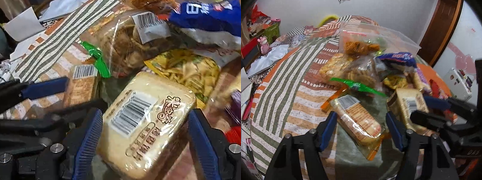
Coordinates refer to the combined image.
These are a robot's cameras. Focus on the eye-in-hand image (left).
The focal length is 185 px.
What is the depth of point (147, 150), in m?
0.106
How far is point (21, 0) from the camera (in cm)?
135.2
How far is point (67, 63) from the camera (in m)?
0.257
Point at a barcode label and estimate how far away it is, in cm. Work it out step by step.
Location: (132, 113)
Edges: (118, 132), (146, 94)
Size in the image = √((146 − 118)² + (132 − 94)²) = 47 px
Actual size ≈ 3.2 cm
Distance from the camera = focal length × actual size / size in the image = 185 × 3.2 / 47 = 12.6 cm
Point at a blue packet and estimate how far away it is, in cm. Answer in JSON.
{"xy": [211, 19], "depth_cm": 13.6}
